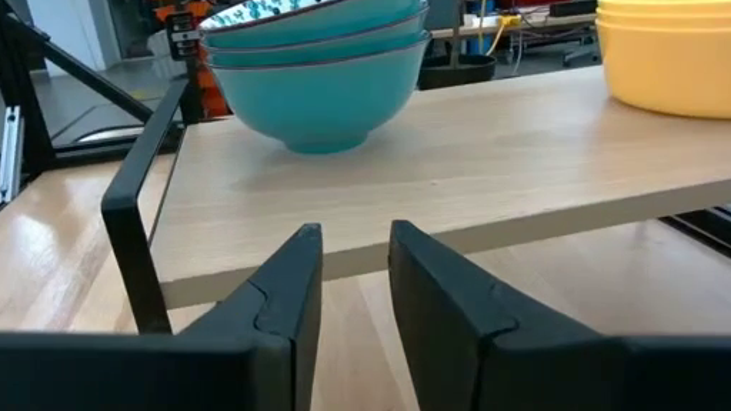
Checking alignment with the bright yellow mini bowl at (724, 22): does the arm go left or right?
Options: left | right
right
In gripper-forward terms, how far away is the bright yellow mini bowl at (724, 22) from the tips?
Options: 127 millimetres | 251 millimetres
127 millimetres
